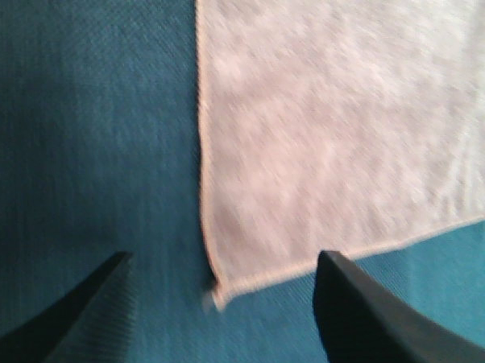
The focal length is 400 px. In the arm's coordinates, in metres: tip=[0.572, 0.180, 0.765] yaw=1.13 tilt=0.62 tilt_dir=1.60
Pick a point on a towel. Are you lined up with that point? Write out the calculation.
Towel: pixel (332, 121)
Where the gripper would land if lowered straight down: (165, 246)
Gap right in the picture ≈ 0.099 m
Gap up in the picture ≈ 0.052 m
Picture right, in the arm's axes = (cos(yaw), sin(yaw)) = (cos(1.13), sin(1.13)) = (0.427, 0.904)
Picture up, in the arm's axes = (-sin(yaw), cos(yaw)) = (-0.904, 0.427)
Move = gap right × picture right + gap up × picture up = 0.099 × (0.427, 0.904) + 0.052 × (-0.904, 0.427) = (-0.005, 0.112) m
Goal = tip + move = (0.572, 0.180) + (-0.005, 0.112) = (0.567, 0.292) m
Length of the move = √((-0.005)² + 0.112²) = 0.112 m
Lined up (within 0.02 m)? 0.112 ≥ 0.02, so no
